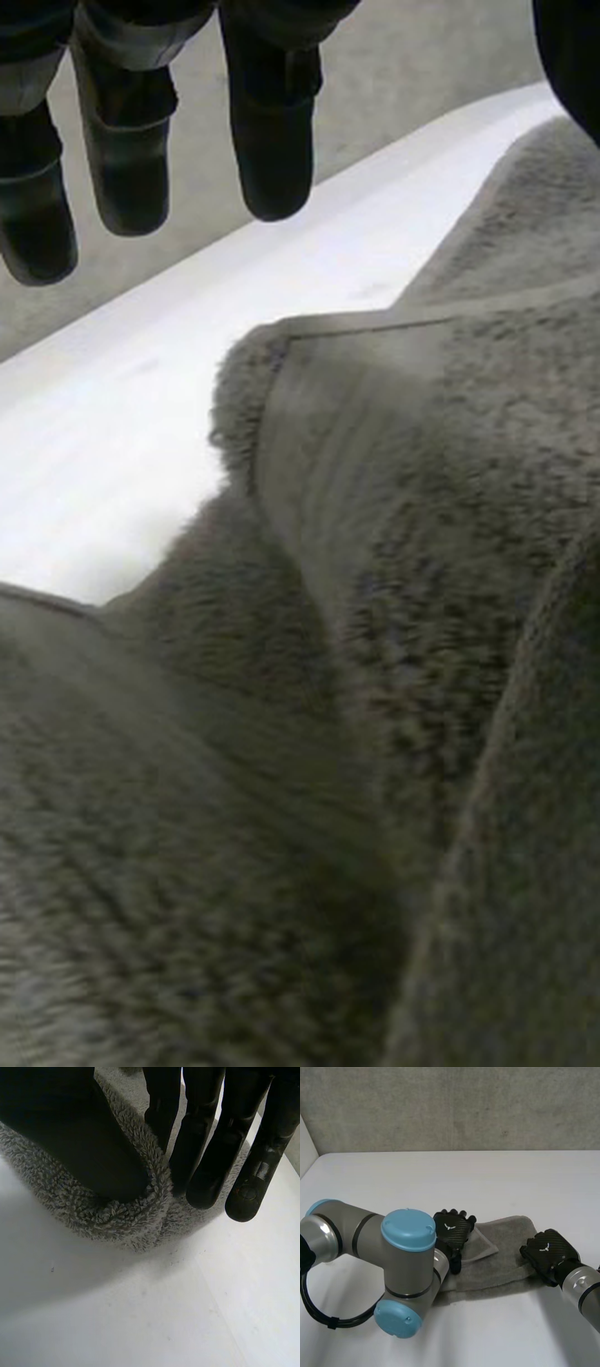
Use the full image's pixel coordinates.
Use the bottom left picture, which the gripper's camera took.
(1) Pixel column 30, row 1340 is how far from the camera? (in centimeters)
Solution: 10.1cm.
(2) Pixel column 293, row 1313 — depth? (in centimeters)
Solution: 23.2cm.
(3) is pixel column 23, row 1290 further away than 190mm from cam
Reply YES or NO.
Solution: NO.
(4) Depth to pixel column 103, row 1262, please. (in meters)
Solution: 0.134m.
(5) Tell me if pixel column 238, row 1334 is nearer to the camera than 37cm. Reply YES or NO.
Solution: YES.
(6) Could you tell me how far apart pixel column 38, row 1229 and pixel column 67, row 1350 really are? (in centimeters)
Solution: 5.7cm.
